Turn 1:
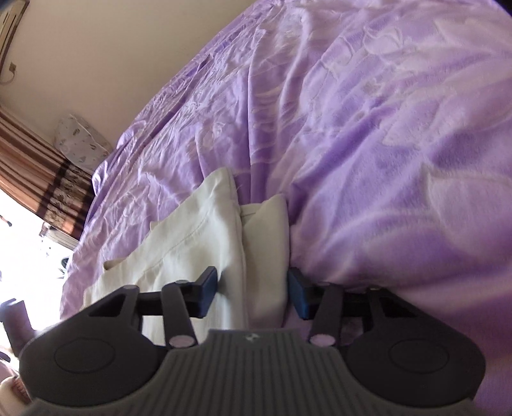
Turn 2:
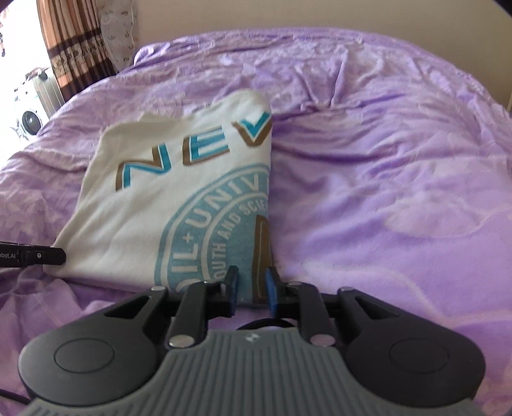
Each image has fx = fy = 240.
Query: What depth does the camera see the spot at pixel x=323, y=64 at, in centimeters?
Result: Roughly 50.6 cm.
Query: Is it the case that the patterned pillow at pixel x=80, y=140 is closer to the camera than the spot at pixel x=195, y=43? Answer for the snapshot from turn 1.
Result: No.
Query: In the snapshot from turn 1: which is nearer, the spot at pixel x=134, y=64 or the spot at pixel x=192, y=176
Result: The spot at pixel x=192, y=176.
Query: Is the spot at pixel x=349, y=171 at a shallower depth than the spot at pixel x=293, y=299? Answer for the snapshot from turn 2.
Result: No.
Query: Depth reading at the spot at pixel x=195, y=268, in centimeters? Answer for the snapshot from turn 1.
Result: Roughly 16.9 cm.
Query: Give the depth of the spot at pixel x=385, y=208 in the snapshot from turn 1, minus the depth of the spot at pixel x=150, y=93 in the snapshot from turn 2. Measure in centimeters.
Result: -40.1 cm.
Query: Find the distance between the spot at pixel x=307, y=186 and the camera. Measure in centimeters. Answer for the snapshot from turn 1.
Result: Roughly 15.2 cm.
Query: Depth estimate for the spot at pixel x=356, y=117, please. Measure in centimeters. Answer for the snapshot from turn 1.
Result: Roughly 12.4 cm.
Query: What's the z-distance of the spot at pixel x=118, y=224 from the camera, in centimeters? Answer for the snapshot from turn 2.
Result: Roughly 19.9 cm.
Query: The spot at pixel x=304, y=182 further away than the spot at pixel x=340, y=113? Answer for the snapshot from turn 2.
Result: No.
